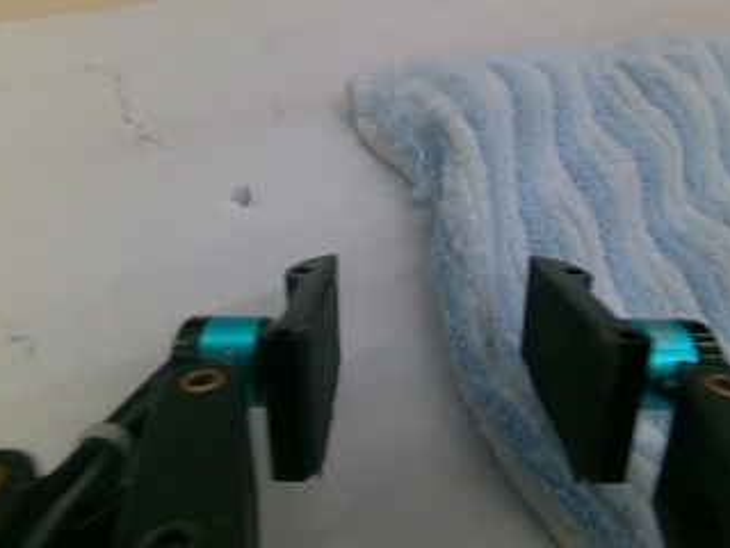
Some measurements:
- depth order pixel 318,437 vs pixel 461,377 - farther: pixel 461,377
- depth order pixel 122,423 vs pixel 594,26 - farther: pixel 594,26
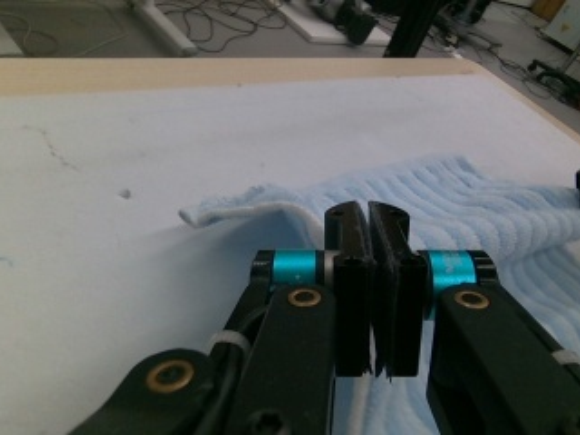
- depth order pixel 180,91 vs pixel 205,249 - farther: pixel 180,91
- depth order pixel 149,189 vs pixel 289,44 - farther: pixel 289,44
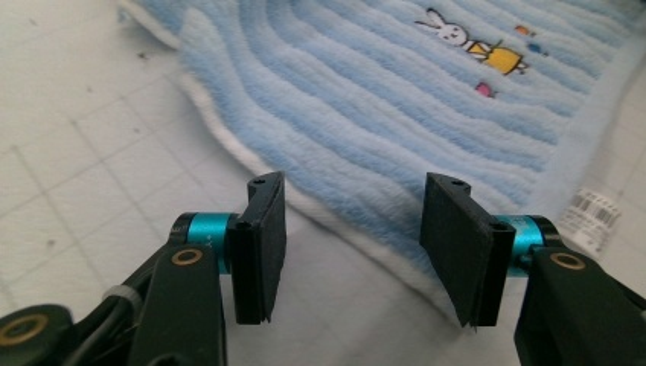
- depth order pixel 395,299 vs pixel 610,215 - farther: pixel 610,215
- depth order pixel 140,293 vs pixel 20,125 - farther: pixel 20,125
